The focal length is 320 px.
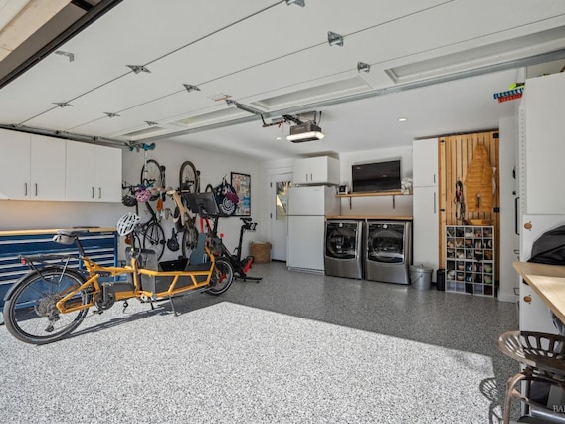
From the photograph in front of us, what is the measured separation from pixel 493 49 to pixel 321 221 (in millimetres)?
4222

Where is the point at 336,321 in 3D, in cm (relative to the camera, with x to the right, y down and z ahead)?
(58, 118, 351)

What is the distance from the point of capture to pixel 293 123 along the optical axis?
4428 mm

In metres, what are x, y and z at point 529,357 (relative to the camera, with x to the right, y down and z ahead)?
(1.02, 0.60, 1.39)

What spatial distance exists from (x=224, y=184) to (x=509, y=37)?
4.66 metres

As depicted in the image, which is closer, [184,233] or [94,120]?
[94,120]

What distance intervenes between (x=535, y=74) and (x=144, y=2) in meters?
2.90

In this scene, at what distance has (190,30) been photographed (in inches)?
76.1

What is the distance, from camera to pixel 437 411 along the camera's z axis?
1950 mm

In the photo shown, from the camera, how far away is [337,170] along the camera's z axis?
6779 millimetres

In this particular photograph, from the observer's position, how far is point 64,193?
419 cm

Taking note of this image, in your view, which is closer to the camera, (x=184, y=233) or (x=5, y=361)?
(x=5, y=361)

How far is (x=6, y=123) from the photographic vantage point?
146 inches

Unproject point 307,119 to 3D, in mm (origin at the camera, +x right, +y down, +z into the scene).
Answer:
(328, -1208, 4283)

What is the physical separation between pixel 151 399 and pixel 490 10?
3.02m

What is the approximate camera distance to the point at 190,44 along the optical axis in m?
2.10

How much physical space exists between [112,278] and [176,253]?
5.44 ft

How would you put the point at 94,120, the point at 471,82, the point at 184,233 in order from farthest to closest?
the point at 184,233, the point at 94,120, the point at 471,82

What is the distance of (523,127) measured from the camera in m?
2.22

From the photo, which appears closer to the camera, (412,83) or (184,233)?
(412,83)

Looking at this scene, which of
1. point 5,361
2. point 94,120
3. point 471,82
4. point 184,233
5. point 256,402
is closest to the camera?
point 256,402

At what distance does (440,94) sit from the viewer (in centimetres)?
348

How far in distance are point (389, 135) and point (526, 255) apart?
139 inches
